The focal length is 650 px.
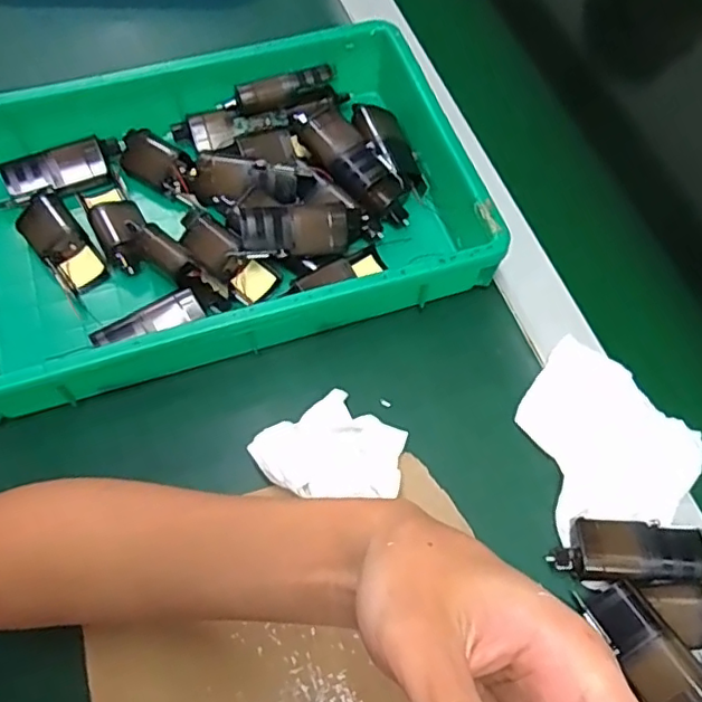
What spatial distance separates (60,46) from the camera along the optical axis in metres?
0.702

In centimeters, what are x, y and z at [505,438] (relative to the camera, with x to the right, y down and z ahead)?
(10.6, 6.0, 43.6)

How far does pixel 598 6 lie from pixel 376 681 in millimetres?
1431

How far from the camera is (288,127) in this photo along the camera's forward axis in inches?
21.77

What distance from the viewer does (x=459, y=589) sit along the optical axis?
0.198 meters

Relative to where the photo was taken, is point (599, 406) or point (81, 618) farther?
point (599, 406)

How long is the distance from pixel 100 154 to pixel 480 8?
0.529m

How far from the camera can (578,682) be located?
16.6 centimetres

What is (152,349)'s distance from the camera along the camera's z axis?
40.7cm

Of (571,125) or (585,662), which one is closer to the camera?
(585,662)

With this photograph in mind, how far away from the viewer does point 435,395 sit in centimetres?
45.2

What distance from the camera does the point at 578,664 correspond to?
16.9cm

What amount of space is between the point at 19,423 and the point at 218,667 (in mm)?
211

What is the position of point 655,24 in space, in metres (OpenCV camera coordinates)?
(0.587, -0.626, 1.281)

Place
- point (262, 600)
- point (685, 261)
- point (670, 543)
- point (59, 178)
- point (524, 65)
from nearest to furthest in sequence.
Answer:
point (262, 600) → point (670, 543) → point (59, 178) → point (524, 65) → point (685, 261)

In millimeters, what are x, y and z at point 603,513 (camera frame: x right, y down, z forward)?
(160, 103, 401)

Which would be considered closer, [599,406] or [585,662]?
[585,662]

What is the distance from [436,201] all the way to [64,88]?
0.964ft

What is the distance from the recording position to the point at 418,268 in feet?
1.408

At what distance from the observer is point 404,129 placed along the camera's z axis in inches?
22.64

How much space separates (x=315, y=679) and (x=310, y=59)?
0.464 m

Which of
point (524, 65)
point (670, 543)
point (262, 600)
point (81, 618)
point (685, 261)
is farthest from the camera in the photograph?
point (685, 261)

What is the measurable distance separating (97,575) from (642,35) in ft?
4.677
